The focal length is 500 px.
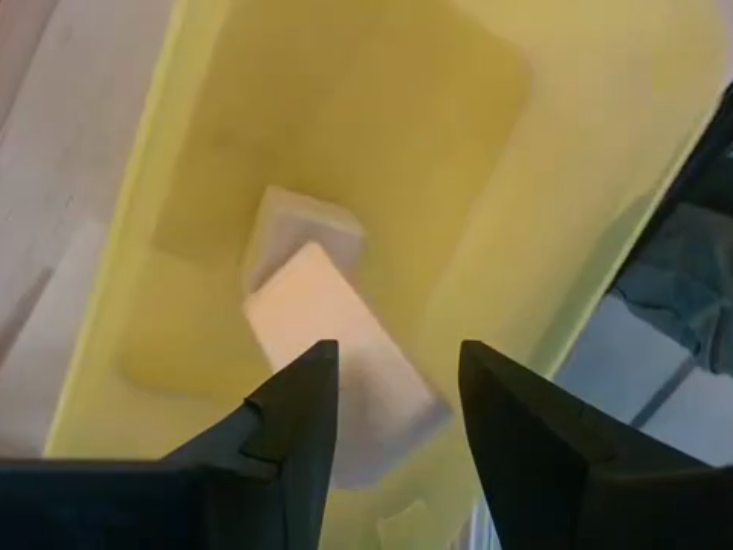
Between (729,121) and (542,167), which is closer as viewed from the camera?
(542,167)

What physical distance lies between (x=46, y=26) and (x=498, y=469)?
161 millimetres

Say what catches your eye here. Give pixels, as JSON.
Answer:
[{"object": "plain wood block", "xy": [330, 327]}]

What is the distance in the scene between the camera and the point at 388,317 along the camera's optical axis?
0.677 feet

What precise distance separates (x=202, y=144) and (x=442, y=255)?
3.95 inches

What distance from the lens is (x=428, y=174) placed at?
0.613 feet

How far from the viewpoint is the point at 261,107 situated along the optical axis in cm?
16.1

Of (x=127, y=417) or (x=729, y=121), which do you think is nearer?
(x=127, y=417)

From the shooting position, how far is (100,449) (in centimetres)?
19.1

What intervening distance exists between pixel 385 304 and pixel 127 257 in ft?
0.32

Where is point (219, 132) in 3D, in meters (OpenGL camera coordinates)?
(-0.048, 0.046, -0.160)

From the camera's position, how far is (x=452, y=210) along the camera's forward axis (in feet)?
0.64

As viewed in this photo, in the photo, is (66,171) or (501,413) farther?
(66,171)

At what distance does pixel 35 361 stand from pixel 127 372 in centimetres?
3.0

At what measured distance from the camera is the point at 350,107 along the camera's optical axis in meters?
0.17

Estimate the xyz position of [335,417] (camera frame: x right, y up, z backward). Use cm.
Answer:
(-0.6, -2.7, -9.3)

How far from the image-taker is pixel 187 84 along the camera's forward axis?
0.498 ft

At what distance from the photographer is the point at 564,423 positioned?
0.228 ft
